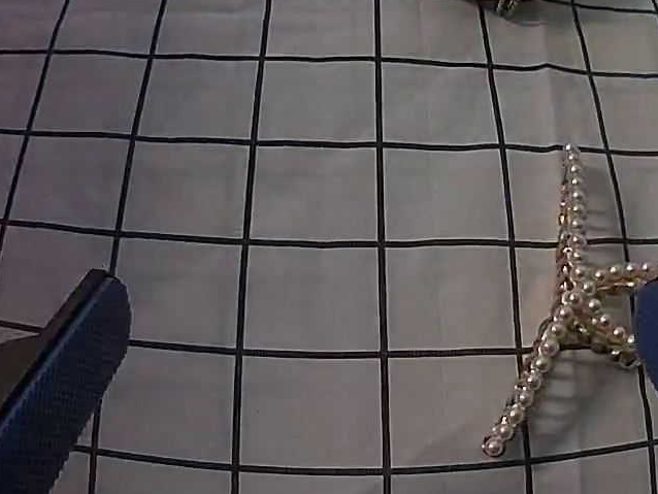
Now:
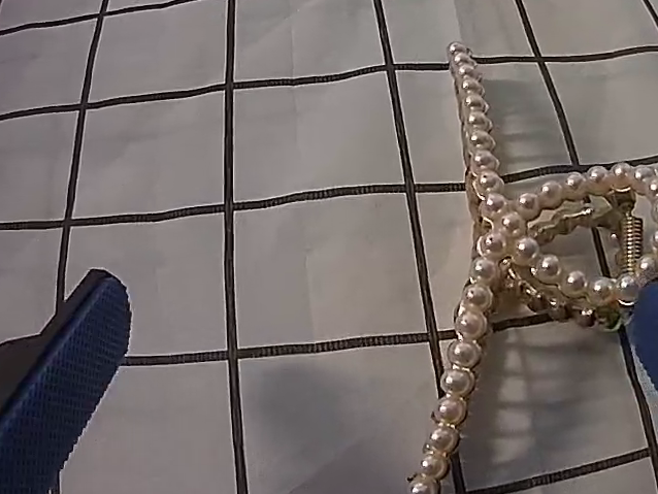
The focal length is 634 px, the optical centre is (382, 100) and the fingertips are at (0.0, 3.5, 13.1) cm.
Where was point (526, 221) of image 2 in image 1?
[596, 287]
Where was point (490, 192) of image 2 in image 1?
[579, 264]
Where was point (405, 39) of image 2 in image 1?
[513, 122]
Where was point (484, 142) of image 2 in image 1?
[579, 227]
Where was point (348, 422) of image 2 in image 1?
[460, 406]
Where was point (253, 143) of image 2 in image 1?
[399, 194]
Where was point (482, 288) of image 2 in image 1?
[560, 325]
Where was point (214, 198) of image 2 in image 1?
[369, 235]
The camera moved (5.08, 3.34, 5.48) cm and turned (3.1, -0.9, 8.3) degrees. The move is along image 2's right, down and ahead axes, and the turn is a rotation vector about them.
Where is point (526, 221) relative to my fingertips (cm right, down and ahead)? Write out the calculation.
Match in image 1: (596, 287)
Lens distortion: too large to triangulate
Depth ~ 12.8 cm
Right of the camera = (x - centre x) * depth / focal length = (526 - 382) * 12.8 / 634 = 2.9 cm
Down from the camera = (y - centre y) * depth / focal length = (221 - 100) * 12.8 / 634 = 2.4 cm
From the fingertips = (right, down, depth) - fingertips = (2.9, 2.4, 12.8) - (0.0, 3.5, 13.1) = (2.9, -1.1, -0.3) cm
Would the fingertips close on that exact spot? maybe
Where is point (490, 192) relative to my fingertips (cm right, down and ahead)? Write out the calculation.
Match in image 1: (579, 264)
Lens distortion: too large to triangulate
Depth ~ 13.4 cm
Right of the camera = (x - centre x) * depth / focal length = (490 - 382) * 13.4 / 634 = 2.3 cm
Down from the camera = (y - centre y) * depth / focal length = (192 - 100) * 13.4 / 634 = 1.9 cm
From the fingertips = (right, down, depth) - fingertips = (2.3, 1.9, 13.4) - (0.0, 3.5, 13.1) = (2.3, -1.6, 0.3) cm
Would the fingertips close on that exact spot? maybe
